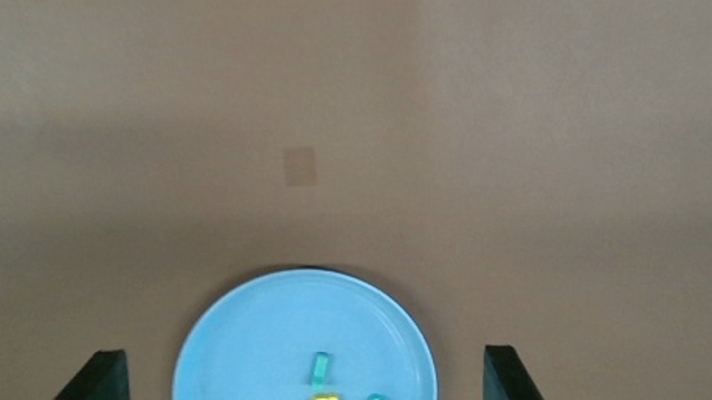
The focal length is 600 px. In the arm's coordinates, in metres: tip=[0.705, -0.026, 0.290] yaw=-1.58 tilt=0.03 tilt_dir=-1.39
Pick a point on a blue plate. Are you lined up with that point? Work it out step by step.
Blue plate: pixel (306, 399)
Spot straight below the gripper: (323, 183)
Offset right in the picture ≈ -0.016 m
Offset up in the picture ≈ -0.171 m
Picture right, in the arm's axes = (cos(yaw), sin(yaw)) = (cos(-1.58), sin(-1.58)) = (-0.009, -1.000)
Picture up, in the arm's axes = (-sin(yaw), cos(yaw)) = (1.000, -0.009)
Move = offset right × picture right + offset up × picture up = -0.016 × (-0.009, -1.000) + (-0.171) × (1.000, -0.009) = (-0.171, 0.018) m
New position = tip + move = (0.705, -0.026) + (-0.171, 0.018) = (0.534, -0.008) m
Length of the move = √((-0.171)² + 0.018²) = 0.172 m
Lined up (within 0.02 m)? 0.172 ≥ 0.02, so no
